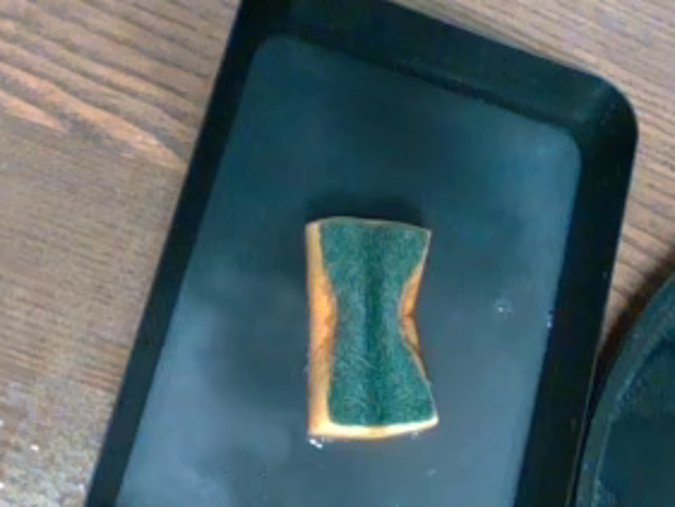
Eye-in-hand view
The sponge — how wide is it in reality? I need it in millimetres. 44 mm.
